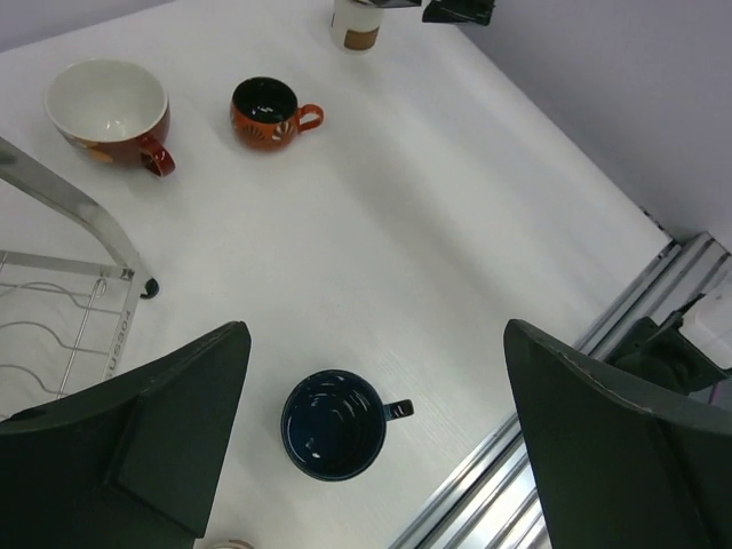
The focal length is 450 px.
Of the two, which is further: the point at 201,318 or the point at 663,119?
the point at 663,119

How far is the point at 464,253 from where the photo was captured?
0.567 meters

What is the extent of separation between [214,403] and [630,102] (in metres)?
0.744

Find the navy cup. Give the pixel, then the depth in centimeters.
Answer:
[334, 423], 43.0 centimeters

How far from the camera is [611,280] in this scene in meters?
0.603

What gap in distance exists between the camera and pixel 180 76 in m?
0.576

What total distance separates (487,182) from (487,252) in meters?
0.110

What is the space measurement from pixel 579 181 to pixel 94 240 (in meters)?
0.643

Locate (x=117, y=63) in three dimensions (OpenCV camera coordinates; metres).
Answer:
(-0.272, -0.226, 0.471)

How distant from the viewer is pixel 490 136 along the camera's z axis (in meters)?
0.657

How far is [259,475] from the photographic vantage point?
41.9 centimetres

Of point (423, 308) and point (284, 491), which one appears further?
point (423, 308)

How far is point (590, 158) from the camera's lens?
2.348 ft

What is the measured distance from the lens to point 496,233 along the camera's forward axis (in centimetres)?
59.0

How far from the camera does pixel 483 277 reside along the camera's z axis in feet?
1.834

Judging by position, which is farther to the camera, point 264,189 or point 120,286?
point 264,189

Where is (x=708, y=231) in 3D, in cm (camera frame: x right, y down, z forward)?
(51.6, -6.7, 67.7)

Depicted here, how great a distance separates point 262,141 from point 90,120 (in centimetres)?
18.0
